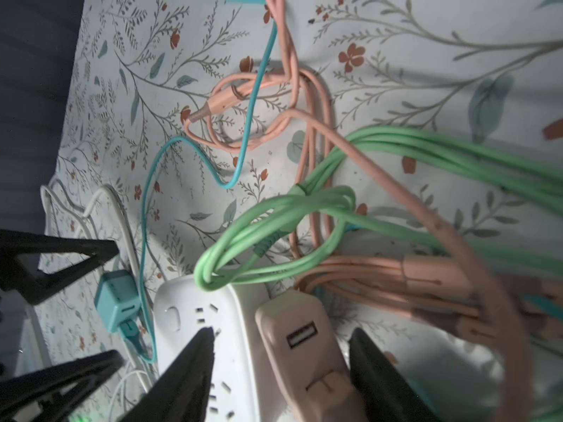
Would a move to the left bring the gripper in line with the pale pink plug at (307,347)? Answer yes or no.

no

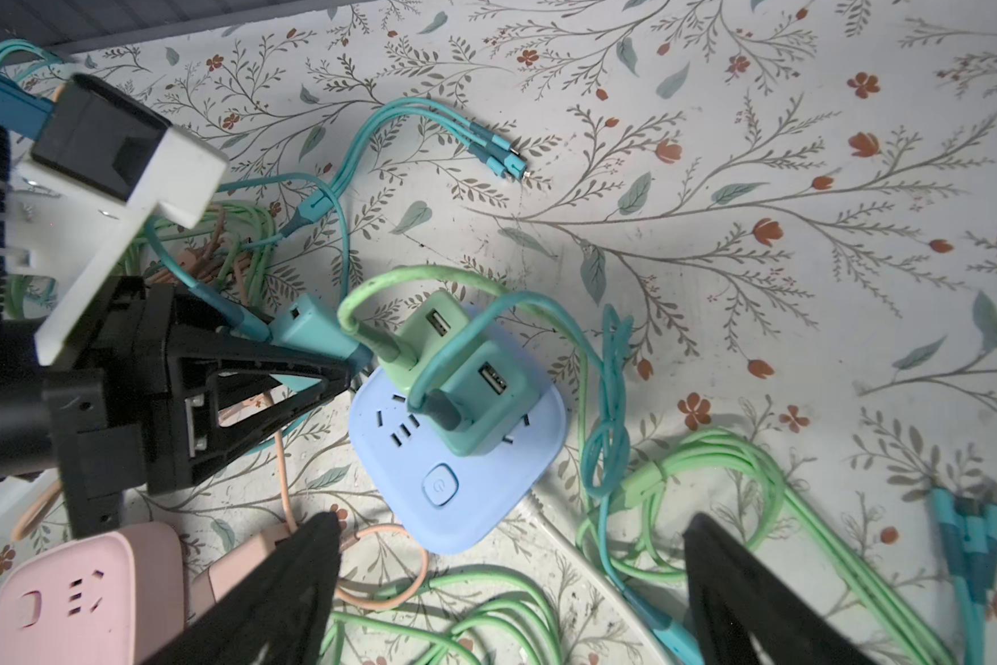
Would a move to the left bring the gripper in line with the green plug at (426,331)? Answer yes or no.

yes

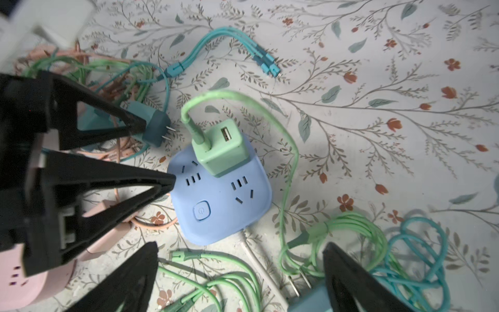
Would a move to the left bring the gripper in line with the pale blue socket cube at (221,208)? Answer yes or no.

yes

